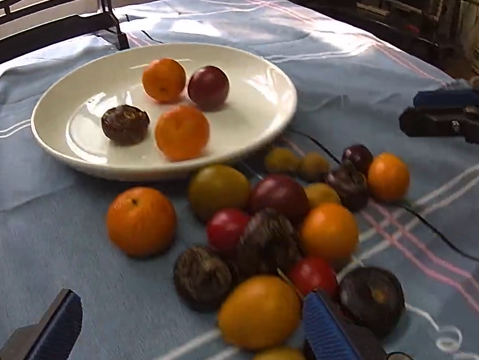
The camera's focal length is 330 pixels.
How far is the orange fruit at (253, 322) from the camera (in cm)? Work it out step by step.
Real size ≈ 4.0 cm
Endpoints: (235, 346), (287, 281)
Apparent size = √((287 − 235)² + (346 − 281)²) = 83 px
Depth = focal length × real size ÷ apparent size = 330 × 4.0 ÷ 83 = 15.9 cm
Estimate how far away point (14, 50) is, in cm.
46.0
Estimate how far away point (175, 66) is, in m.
0.31
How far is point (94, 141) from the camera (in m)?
0.29
